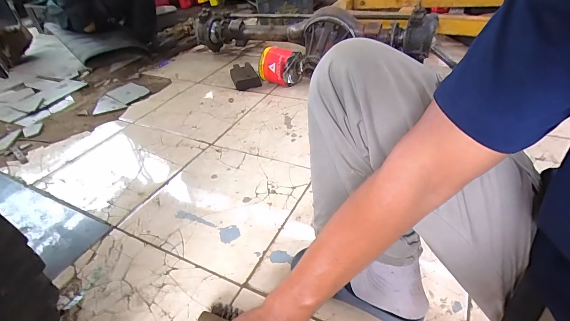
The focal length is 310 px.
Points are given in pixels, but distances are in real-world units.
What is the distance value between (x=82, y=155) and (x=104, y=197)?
276mm

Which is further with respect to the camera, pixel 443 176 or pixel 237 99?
pixel 237 99

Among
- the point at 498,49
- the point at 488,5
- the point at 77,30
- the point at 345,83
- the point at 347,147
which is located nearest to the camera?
the point at 498,49

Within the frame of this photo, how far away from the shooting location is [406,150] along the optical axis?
0.277m

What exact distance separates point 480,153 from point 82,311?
75.5cm

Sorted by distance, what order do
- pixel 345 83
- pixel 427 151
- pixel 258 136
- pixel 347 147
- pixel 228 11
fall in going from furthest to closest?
pixel 228 11 > pixel 258 136 > pixel 347 147 > pixel 345 83 > pixel 427 151

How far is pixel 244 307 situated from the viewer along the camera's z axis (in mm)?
586

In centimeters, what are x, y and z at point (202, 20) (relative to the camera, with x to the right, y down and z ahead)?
(-41.5, -70.5, 154.6)

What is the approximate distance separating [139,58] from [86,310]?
4.366 ft

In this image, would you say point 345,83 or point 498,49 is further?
point 345,83

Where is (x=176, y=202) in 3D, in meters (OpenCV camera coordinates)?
(-0.299, 0.114, 0.847)

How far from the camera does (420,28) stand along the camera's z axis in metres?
1.247

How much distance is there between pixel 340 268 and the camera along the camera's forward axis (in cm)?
32.9

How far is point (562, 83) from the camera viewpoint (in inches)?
8.20

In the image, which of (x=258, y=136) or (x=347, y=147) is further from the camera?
(x=258, y=136)

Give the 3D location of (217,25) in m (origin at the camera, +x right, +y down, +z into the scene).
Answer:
(-0.350, -0.706, 1.607)

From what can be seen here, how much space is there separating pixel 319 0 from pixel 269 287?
2.570m

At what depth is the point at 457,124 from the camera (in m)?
0.247

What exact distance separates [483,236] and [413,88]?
18.3 cm

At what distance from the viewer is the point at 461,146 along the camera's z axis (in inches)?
9.93

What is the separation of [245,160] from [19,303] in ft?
2.257

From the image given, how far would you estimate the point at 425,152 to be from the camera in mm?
267

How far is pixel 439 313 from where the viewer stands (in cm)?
56.1
